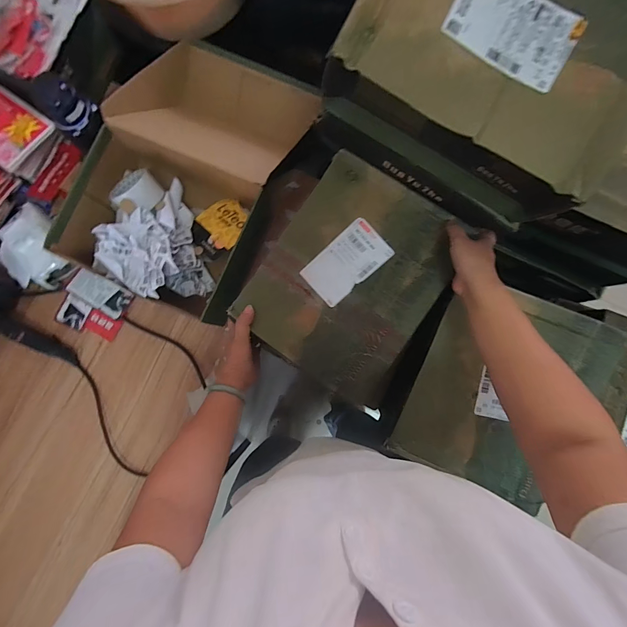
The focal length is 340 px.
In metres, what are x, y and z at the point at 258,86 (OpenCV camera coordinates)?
(-0.114, -0.470, 0.705)

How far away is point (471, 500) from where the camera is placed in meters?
0.26

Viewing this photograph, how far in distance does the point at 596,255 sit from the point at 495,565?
627 mm

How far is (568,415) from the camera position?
0.35 m

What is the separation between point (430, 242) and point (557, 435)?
0.30 meters

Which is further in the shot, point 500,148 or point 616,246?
point 616,246

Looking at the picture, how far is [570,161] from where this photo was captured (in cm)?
35.9

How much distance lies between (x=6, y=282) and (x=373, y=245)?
29.39 inches

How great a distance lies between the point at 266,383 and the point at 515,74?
123.0cm

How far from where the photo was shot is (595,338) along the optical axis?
0.51 metres

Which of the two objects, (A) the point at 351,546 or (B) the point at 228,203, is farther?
(B) the point at 228,203

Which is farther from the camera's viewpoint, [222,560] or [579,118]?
[579,118]

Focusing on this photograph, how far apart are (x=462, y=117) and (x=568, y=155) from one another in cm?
11.8

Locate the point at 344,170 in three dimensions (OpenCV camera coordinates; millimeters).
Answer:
(48, -223, 535)

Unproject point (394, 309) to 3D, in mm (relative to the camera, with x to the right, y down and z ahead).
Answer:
(121, -6, 514)

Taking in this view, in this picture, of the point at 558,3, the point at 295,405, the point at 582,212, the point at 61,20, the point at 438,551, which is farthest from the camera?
the point at 295,405

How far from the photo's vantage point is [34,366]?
68.8 centimetres

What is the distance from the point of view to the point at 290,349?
20.31 inches

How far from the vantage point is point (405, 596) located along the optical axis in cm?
18.4

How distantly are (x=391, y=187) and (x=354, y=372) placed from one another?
28.9cm

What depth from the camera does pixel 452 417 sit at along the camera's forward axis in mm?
545

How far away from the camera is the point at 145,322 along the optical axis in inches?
26.94

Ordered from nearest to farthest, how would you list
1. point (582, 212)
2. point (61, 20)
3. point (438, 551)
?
point (438, 551)
point (582, 212)
point (61, 20)
